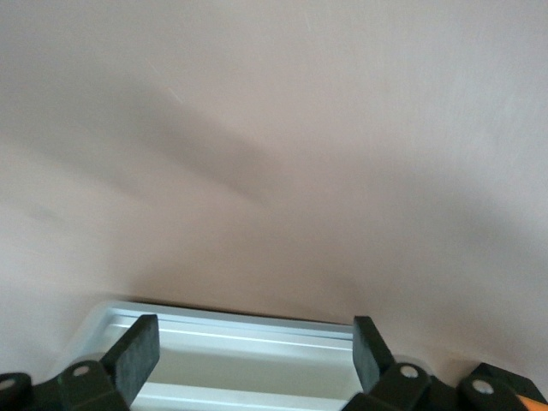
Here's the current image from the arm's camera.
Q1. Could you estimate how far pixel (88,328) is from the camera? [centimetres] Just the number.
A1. 29.9

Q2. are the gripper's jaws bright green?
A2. no, they're black

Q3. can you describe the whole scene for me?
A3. most of the view is a plain, pale beige surface with soft, blurry shadows across it. at the bottom there's a white, frame-like object with a rounded corner, sitting between the two dark jaws of a gripper. a bit of orange shows in the bottom right corner.

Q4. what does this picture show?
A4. it shows a gripper's dark jaws near a white framed object, with a plain beige surface filling the rest of the view.

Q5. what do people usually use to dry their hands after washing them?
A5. a towel

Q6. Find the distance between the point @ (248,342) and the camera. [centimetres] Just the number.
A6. 33.1

